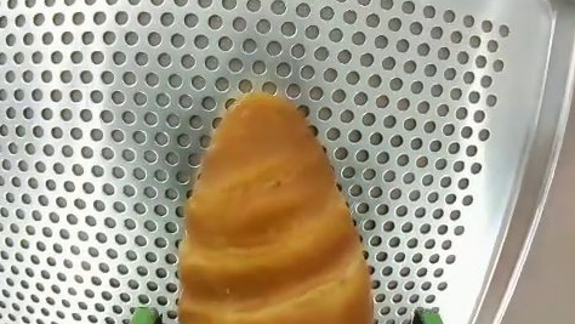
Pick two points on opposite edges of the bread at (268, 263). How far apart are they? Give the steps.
Actual span ≈ 6.3 cm
Endpoints: (178, 263), (366, 263)
Apparent span = 366 - 178 = 188 px
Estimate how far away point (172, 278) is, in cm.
17.4
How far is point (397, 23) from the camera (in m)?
0.144
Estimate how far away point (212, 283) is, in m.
0.134
